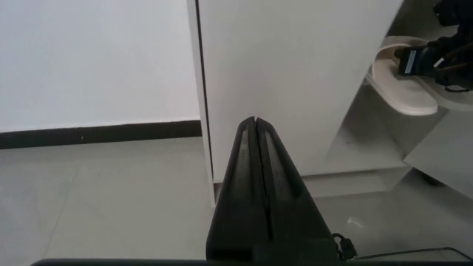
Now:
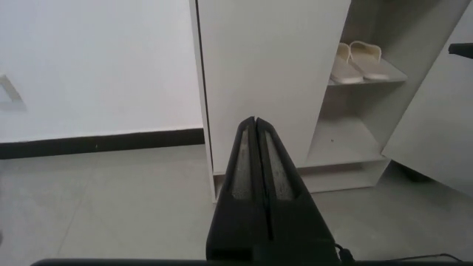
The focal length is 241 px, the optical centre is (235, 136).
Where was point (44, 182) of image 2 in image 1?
[25, 178]
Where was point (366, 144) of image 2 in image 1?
[388, 148]
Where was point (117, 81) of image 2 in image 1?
[100, 66]
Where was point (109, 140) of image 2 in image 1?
[96, 131]
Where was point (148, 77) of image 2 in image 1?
[137, 62]
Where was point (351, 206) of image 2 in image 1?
[364, 214]
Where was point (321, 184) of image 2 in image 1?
[331, 188]
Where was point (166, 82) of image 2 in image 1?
[159, 68]
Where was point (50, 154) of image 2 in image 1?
[31, 145]
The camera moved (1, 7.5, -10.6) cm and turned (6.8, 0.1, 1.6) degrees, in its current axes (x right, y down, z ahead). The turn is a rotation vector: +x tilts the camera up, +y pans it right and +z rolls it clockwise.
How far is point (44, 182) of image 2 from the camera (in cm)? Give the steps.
Match in image 1: (25, 178)
Lens distortion: small
With the camera's turn undone = (25, 178) rotated by (-6.8, -0.1, -1.6) degrees = (20, 214)
Disparity in y = 214 - 182 = 32 px
Pixels from centre = 214 - 136 = 78 px
Depth = (focal length · move down - pixels from centre · move ahead) / disparity = (241 · 7.5 - 78 · (-10.6)) / 32 = (1807.5 - (-826.8)) / 32 = 2634.3 / 32 = 82.3 cm
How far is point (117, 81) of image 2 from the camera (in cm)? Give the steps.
Match in image 1: (100, 66)
Lens distortion: small
With the camera's turn undone = (100, 66) rotated by (-6.8, -0.1, -1.6) degrees = (101, 100)
Disparity in y = 100 - 81 = 19 px
Pixels from centre = 100 - 136 = -36 px
Depth = (focal length · move down - pixels from centre · move ahead) / disparity = (241 · 7.5 - (-36) · (-10.6)) / 19 = (1807.5 - 381.6) / 19 = 1425.9 / 19 = 75.0 cm
